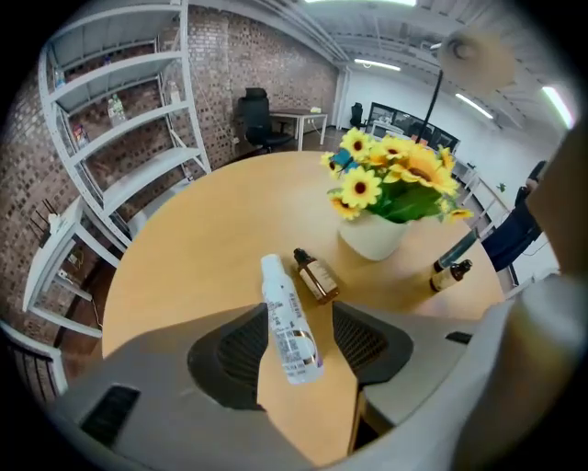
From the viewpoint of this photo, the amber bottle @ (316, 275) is 16 cm away.
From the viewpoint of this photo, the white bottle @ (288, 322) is 12 cm away.
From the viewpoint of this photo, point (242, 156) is 210 cm away.
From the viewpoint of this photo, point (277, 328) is 12 cm away.
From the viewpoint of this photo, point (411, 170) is 12 cm away.
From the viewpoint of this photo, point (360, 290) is 18 cm away.
